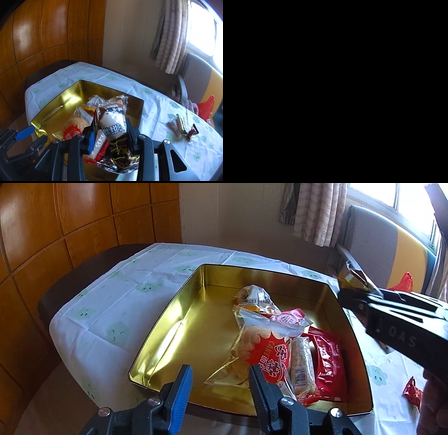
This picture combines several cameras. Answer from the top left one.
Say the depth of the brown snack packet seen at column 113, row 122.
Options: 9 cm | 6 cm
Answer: 9 cm
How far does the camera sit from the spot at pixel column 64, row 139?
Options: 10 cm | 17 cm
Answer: 17 cm
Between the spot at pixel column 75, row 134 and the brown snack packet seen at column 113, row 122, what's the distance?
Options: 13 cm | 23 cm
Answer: 13 cm
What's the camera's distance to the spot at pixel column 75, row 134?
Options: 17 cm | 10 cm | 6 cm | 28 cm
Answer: 17 cm
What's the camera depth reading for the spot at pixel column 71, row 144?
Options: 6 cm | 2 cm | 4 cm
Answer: 6 cm
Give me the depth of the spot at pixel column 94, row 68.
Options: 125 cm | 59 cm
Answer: 59 cm
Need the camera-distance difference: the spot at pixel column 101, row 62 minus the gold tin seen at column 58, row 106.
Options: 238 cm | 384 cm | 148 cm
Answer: 148 cm
